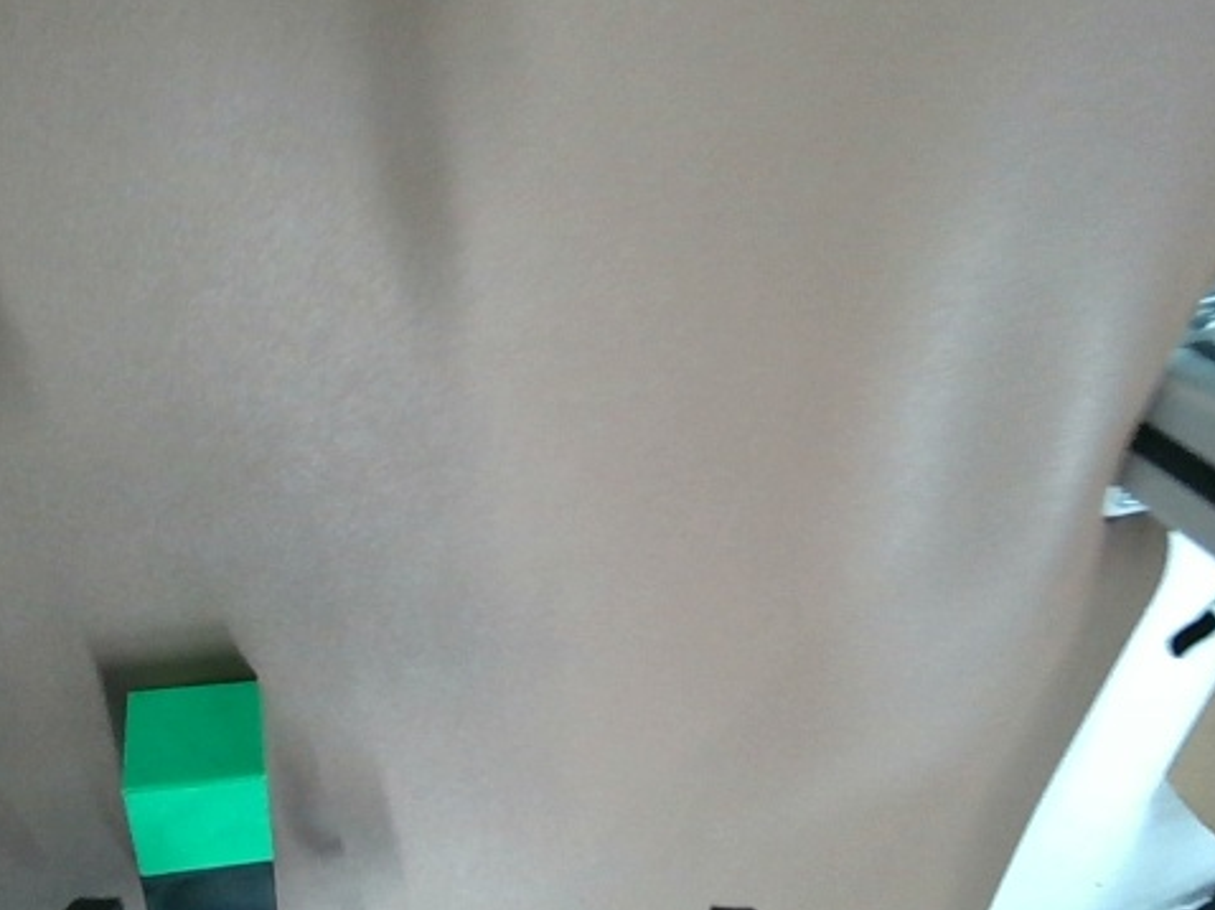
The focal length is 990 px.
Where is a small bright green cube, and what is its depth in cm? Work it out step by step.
Position in the image: (194, 738)
Edge pixels: (186, 687), (202, 869)
Size in pixels = √((202 − 186)² + (869 − 687)²) = 183 px
Physical size ≈ 4.5 cm
Distance from the camera = focal length × physical size ÷ size in pixels = 990 × 4.5 ÷ 183 = 24.3 cm
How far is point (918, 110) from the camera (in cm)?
20.8
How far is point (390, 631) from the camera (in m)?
0.265
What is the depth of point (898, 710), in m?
0.347
